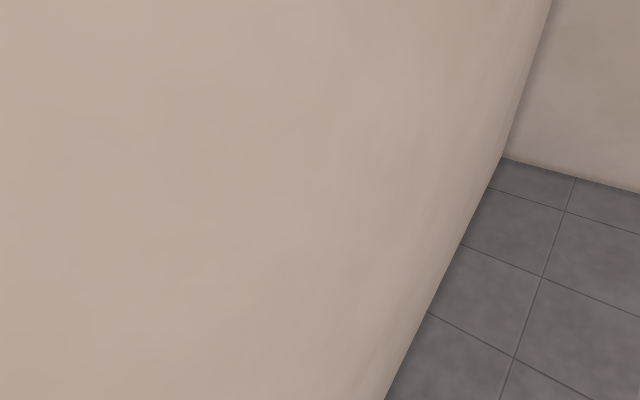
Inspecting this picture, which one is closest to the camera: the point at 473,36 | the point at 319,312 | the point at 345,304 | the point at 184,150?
the point at 184,150

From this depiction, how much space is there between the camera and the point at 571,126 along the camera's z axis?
1.146 m

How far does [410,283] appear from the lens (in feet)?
2.109

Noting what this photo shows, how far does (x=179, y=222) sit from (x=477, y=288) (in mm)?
1217

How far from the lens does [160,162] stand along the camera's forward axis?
114mm

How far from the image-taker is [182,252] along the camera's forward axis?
0.447ft

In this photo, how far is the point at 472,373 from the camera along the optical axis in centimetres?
99.9

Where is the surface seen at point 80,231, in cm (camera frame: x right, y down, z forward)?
(-7.4, 1.0, 10.0)

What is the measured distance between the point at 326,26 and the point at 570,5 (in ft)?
3.615

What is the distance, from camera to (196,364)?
17.1 centimetres

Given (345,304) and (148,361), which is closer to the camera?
(148,361)

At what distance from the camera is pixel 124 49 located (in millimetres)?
92

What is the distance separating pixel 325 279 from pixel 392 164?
12.6cm

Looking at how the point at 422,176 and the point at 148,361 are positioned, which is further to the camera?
the point at 422,176

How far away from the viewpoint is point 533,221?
1.227 meters

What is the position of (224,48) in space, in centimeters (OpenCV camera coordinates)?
(-3.5, -5.6, 11.8)

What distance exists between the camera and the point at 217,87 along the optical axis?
12.2 centimetres

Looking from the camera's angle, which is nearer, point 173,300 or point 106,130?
point 106,130

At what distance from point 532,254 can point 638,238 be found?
13.48 inches

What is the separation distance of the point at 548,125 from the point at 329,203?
1305 millimetres

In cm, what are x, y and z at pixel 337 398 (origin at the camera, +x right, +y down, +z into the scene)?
(2.6, 29.3, 47.5)

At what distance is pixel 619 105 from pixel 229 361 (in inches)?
52.96

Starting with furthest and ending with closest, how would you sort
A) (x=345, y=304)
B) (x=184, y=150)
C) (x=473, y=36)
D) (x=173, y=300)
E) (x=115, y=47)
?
(x=473, y=36) → (x=345, y=304) → (x=173, y=300) → (x=184, y=150) → (x=115, y=47)
